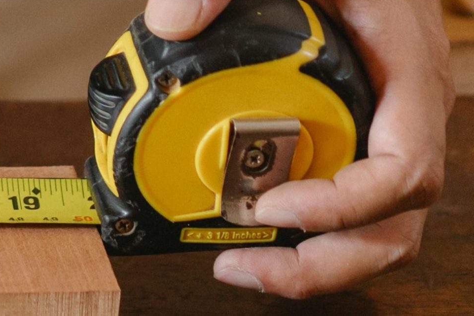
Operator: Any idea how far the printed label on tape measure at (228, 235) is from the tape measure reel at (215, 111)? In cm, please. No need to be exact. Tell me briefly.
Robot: Close to 5 cm.
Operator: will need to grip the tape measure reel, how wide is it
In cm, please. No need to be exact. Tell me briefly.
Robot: Roughly 8 cm.
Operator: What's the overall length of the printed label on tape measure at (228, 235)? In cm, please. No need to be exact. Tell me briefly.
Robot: around 3 cm
